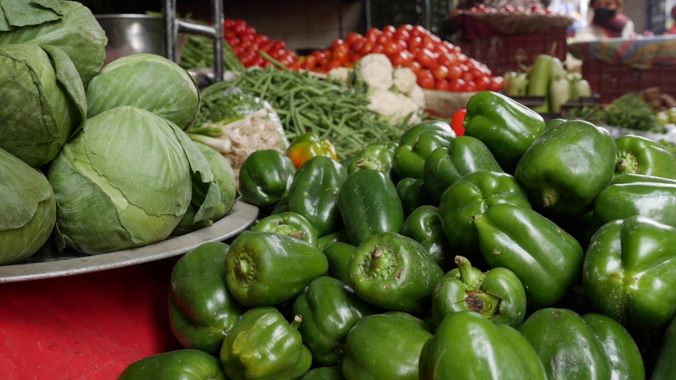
Seen from the camera, the green cabbage head at x=127, y=180 lies at a depth of 0.804 metres.
The vector from the spot at pixel x=122, y=98 to the green cabbage head at x=127, y=180 has a length of 0.114 metres.
The estimated distance from the spot at pixel x=13, y=306 to the spot at pixel x=143, y=227 is 0.153 metres.
The spot at pixel x=143, y=227 appears at a camera distance of 0.808 metres.
The distance from the camera to the spot at pixel x=122, y=98 is 0.859 metres.
The depth of the spot at pixel x=13, y=306 is 0.756 metres.
The spot at pixel x=163, y=179 is at a depth of 0.814 metres.
